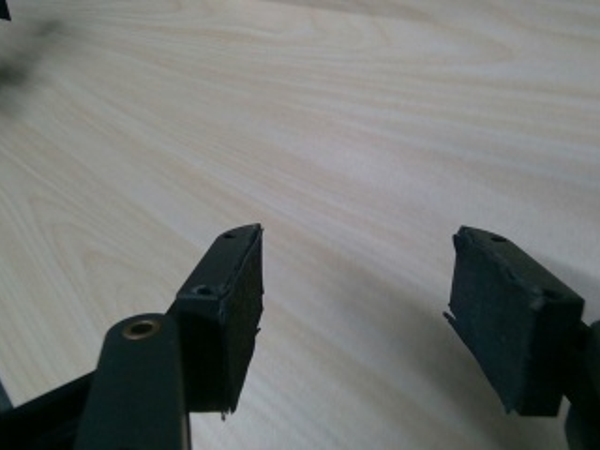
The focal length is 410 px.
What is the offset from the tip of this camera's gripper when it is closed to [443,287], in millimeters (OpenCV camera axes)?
(33, 14, 20)

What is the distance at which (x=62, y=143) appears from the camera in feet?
0.94

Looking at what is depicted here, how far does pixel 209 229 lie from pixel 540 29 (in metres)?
0.16

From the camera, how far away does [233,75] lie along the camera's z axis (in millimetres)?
234

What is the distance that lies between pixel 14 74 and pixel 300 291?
394mm

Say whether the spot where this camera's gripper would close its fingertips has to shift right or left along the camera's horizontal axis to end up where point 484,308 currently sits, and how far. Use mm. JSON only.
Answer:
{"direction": "right", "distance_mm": 25}

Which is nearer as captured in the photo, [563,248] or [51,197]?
[563,248]

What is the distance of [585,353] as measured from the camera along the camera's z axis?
0.206ft

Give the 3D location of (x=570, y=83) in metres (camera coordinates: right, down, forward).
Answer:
(0.098, -0.051, 0.141)

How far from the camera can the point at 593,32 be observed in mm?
146

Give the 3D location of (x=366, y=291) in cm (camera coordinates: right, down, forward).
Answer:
(2.3, 2.3, 14.2)

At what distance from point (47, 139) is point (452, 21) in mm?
279

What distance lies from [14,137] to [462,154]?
337mm

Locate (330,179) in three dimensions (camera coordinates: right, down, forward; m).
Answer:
(0.013, -0.019, 0.171)

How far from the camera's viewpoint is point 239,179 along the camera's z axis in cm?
19.5

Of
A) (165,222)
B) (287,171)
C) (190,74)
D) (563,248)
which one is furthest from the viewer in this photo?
(190,74)

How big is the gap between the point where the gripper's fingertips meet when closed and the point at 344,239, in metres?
0.04

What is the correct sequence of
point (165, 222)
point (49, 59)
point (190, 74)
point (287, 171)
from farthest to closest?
point (49, 59), point (190, 74), point (165, 222), point (287, 171)

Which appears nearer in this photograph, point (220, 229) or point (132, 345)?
point (132, 345)

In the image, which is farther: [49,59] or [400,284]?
[49,59]

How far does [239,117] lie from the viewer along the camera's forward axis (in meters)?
0.21

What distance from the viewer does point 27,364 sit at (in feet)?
0.67

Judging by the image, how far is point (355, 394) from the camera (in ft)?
0.42

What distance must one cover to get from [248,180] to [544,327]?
0.478 ft

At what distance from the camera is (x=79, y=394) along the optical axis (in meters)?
0.07

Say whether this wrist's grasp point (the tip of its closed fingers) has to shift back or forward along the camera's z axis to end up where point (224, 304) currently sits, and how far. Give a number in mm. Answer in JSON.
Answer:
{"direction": "back", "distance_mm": 41}

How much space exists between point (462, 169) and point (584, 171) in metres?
0.04
